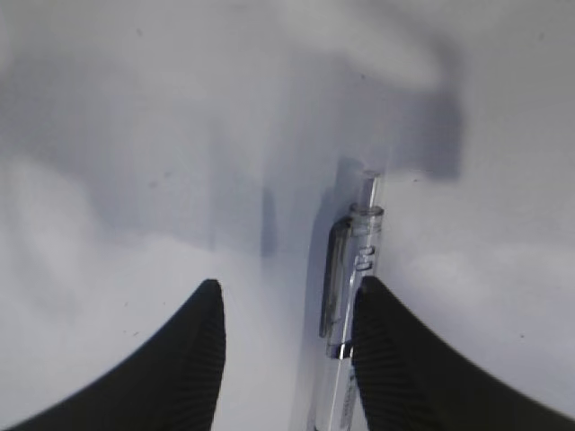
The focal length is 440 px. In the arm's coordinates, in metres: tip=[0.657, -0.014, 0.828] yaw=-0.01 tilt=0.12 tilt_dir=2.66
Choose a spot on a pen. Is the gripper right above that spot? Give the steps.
Pen: at (356, 233)
Going straight down, the gripper lands at: (292, 244)
Offset right in the picture ≈ 0.020 m
Offset up in the picture ≈ 0.007 m
Picture right, in the arm's axes = (cos(yaw), sin(yaw)) = (cos(-0.01), sin(-0.01)) = (1.000, -0.010)
Picture up, in the arm's axes = (-sin(yaw), cos(yaw)) = (0.010, 1.000)
Move = offset right · picture right + offset up · picture up = 0.020 · (1.000, -0.010) + 0.007 · (0.010, 1.000) = (0.020, 0.007) m
Goal = tip + move = (0.657, -0.014) + (0.020, 0.007) = (0.677, -0.007) m
Distance to move = √(0.020² + 0.007²) = 0.021 m
Lined up (within 0.02 m)? 0.021 ≥ 0.02, so no
